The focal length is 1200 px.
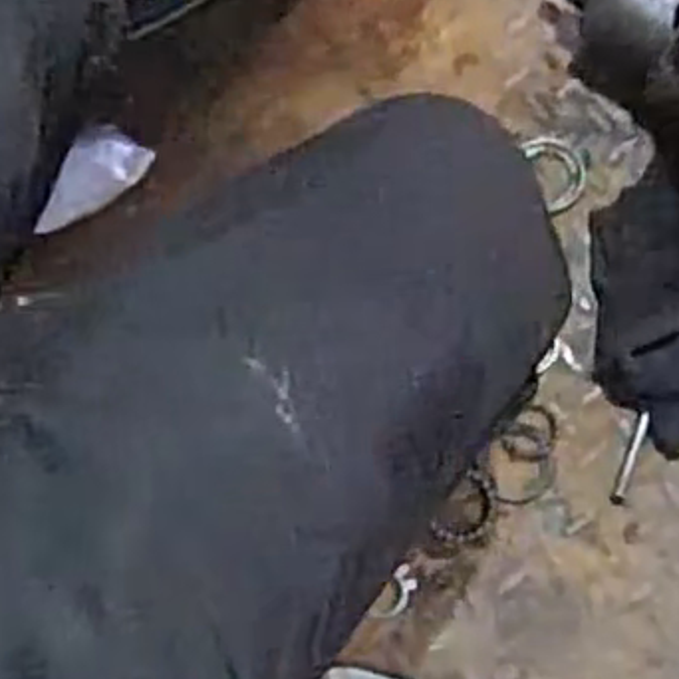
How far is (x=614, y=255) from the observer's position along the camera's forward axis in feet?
2.702

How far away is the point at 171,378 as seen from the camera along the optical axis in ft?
1.577

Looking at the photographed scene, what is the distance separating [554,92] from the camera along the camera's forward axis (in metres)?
0.879

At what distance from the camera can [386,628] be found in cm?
76.9

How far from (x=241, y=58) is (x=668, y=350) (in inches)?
15.20

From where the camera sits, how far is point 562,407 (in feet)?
2.655

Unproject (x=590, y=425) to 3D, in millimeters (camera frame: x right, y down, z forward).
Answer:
(171, 59, 800)

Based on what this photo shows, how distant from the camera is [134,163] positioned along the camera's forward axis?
2.728ft

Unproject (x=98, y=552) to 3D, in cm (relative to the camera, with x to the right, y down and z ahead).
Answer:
(-8.8, 7.8, 44.2)

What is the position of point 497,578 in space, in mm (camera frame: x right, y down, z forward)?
(105, 159, 777)

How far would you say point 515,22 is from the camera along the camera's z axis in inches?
34.72

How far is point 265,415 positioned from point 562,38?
0.499 metres

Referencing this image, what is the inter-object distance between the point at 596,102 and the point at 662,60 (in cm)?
6.2

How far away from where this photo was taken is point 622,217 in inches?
32.76

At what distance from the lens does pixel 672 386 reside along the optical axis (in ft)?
2.566

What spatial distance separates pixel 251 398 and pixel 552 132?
46.2 cm
